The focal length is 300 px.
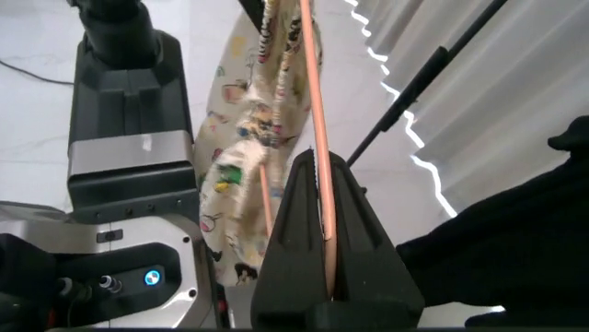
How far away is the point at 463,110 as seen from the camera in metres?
1.31

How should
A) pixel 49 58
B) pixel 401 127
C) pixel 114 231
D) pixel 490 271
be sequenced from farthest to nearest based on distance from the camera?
pixel 401 127 > pixel 49 58 > pixel 490 271 > pixel 114 231

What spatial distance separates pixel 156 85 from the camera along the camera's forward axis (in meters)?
0.45

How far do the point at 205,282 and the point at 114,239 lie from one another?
0.12m

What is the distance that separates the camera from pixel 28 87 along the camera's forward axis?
1.18 meters

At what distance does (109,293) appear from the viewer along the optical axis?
32.2 cm

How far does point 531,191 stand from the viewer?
0.57m

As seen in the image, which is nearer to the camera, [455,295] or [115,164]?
[115,164]

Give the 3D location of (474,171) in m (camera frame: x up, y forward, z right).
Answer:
(-0.025, 1.314, 0.803)

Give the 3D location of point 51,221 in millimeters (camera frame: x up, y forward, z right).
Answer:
(-59, 312, -258)

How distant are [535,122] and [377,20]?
1256 mm

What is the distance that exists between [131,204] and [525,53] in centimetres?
134.5

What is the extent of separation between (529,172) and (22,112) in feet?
6.34

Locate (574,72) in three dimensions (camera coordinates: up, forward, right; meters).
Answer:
(0.307, 0.961, 0.918)

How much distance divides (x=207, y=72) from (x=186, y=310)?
131.8 centimetres

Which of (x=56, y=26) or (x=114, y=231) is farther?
(x=56, y=26)

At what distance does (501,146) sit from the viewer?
119.7 centimetres

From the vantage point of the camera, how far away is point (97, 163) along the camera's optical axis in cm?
36.9

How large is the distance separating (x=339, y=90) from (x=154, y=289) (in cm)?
152.5

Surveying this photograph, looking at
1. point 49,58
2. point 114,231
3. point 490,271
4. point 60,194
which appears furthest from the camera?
point 49,58

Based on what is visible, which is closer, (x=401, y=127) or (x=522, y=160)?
(x=522, y=160)

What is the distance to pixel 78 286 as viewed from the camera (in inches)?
11.66

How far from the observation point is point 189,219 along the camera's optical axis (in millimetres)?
384
